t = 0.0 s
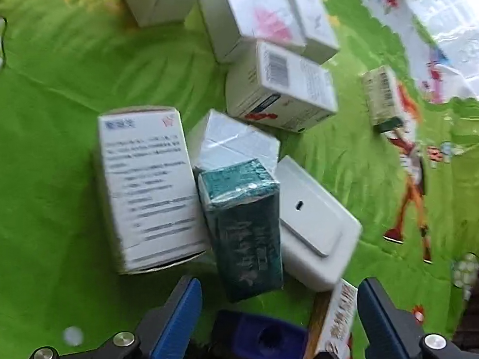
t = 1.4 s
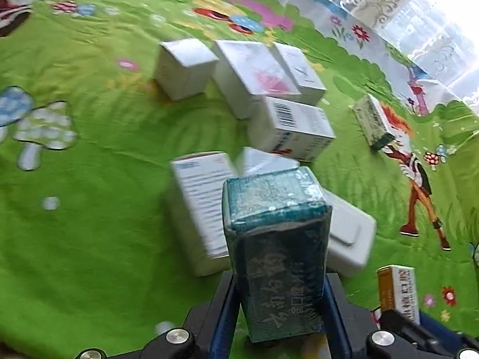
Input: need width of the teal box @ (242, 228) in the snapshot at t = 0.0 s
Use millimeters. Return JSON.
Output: {"answer_mm": 30}
